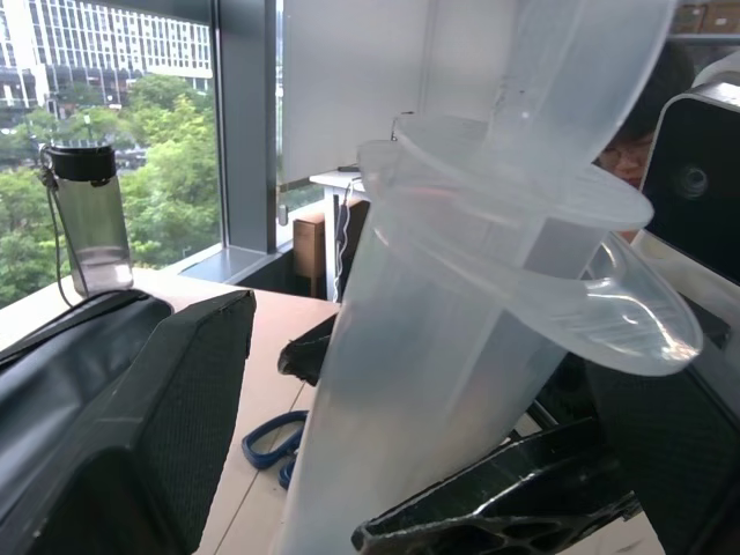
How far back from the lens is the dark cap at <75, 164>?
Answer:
0.511 m
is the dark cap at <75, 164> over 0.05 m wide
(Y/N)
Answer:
N
